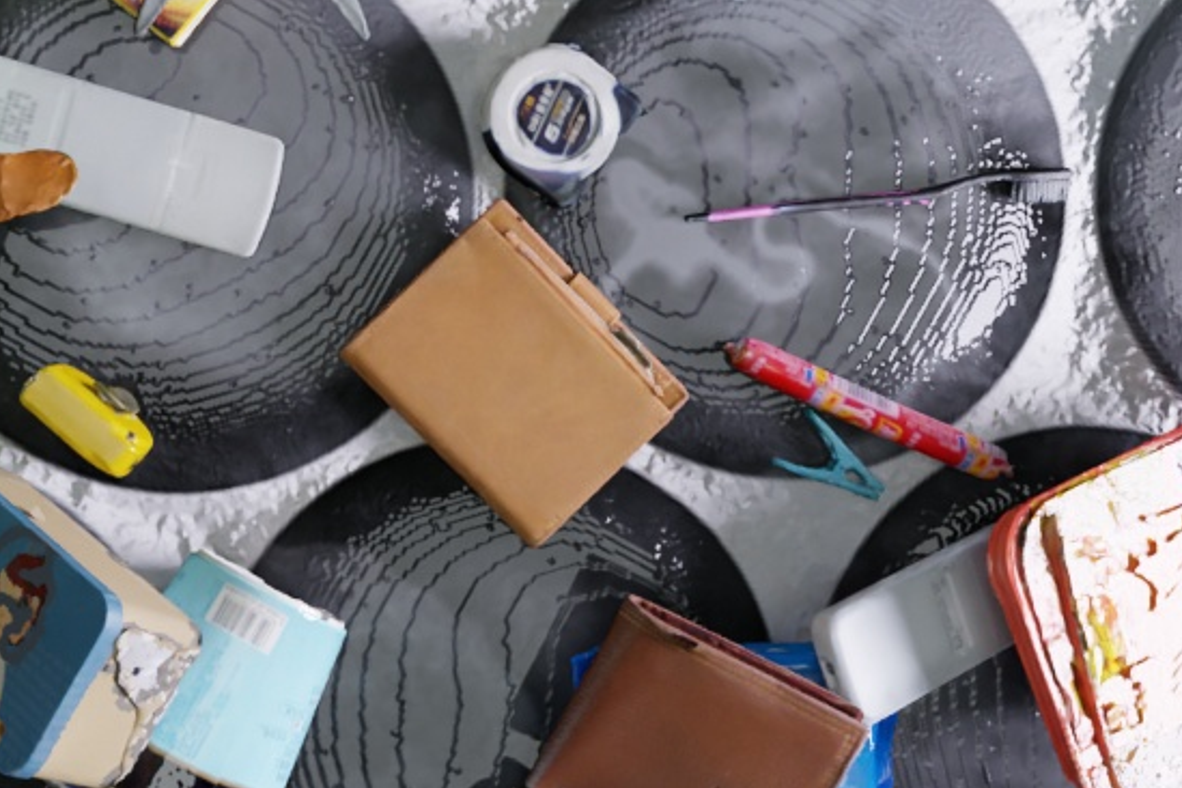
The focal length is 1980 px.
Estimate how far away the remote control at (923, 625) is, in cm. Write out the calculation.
Edges: (827, 683), (995, 594)
Real span across the line of sight ≈ 8.9 cm
Span in the image = √((995 - 827)² + (683 - 594)²) = 190 px
Distance = focal length × real span / span in the image = 1980 × 8.9 / 190 = 92.7 cm
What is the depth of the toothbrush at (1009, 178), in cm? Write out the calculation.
Edges: (682, 217), (1064, 193)
Real span across the line of sight ≈ 18.2 cm
Span in the image = √((1064 - 682)² + (217 - 193)²) = 383 px
Distance = focal length × real span / span in the image = 1980 × 18.2 / 383 = 94.1 cm
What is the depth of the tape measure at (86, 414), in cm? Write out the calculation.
Edges: (40, 368), (142, 461)
Real span across the line of sight ≈ 6.2 cm
Span in the image = √((142 - 40)² + (461 - 368)²) = 138 px
Distance = focal length × real span / span in the image = 1980 × 6.2 / 138 = 89.0 cm
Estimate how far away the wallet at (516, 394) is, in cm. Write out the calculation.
Edges: (418, 274), (615, 473)
Real span across the line of sight ≈ 13.0 cm
Span in the image = √((615 - 418)² + (473 - 274)²) = 280 px
Distance = focal length × real span / span in the image = 1980 × 13.0 / 280 = 91.9 cm
